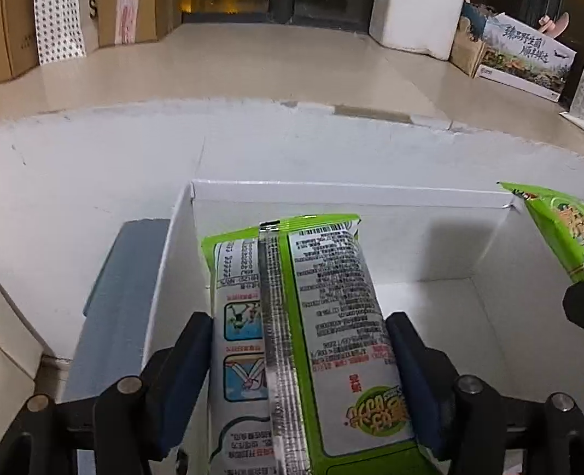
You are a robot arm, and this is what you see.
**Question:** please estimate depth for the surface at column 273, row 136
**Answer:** 338 millimetres

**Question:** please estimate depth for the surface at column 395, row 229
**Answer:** 268 millimetres

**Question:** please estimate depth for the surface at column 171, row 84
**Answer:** 345 millimetres

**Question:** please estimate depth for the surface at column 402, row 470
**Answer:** 72 millimetres

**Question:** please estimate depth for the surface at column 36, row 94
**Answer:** 336 millimetres

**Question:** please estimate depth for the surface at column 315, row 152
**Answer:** 355 millimetres

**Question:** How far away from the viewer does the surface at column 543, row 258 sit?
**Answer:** 224 millimetres

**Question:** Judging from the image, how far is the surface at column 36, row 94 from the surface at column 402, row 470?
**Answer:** 536 millimetres

